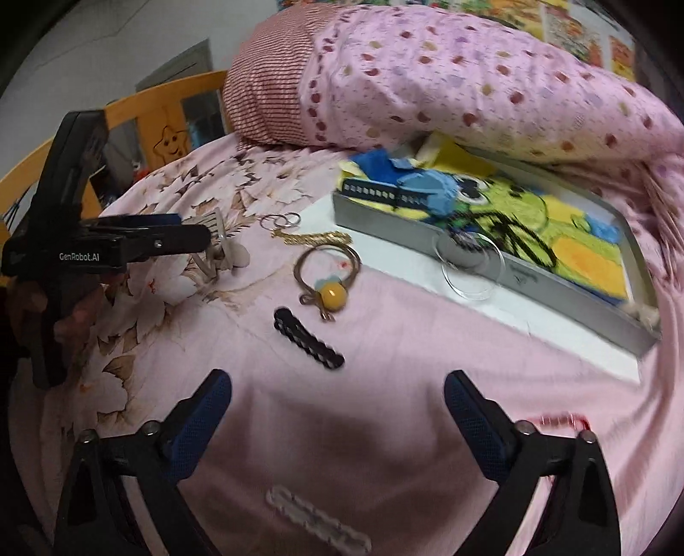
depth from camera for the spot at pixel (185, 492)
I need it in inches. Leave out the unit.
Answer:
3.8
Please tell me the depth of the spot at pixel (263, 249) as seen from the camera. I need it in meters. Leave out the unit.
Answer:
0.233
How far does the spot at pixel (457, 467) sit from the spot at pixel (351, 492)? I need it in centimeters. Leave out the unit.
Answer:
5.4
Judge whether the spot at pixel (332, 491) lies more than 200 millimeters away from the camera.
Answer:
no
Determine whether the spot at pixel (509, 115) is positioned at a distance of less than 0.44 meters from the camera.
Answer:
yes
